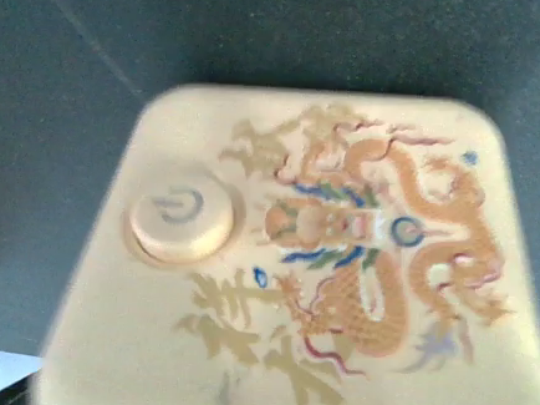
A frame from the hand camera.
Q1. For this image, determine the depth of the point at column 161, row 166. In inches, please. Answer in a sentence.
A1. The range from the camera to the point at column 161, row 166 is 3.0 inches.

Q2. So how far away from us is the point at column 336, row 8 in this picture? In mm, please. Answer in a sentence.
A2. The point at column 336, row 8 has a depth from the camera of 75 millimetres.

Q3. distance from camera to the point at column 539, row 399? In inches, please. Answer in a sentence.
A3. The z-distance from the camera to the point at column 539, row 399 is 2.3 inches.

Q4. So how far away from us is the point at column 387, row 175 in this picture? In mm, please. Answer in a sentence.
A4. Seen from the camera, the point at column 387, row 175 lies at a depth of 73 millimetres.

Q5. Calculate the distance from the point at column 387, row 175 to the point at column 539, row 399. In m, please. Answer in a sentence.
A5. A string stretched from the point at column 387, row 175 to the point at column 539, row 399 would measure 0.036 metres.

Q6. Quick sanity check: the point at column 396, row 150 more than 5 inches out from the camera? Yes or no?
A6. No.

